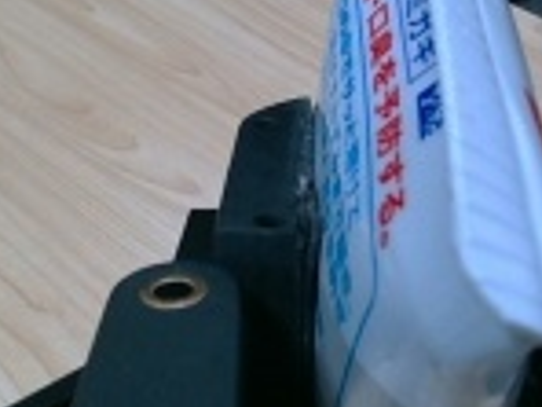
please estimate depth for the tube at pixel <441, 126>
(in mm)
69 mm
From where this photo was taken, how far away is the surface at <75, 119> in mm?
448 mm
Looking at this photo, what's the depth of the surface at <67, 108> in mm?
454 mm
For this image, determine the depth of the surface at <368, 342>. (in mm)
73 mm
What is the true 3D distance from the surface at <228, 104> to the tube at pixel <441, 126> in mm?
383 mm
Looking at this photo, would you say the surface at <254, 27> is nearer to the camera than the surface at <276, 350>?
No
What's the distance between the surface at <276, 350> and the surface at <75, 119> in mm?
385 mm
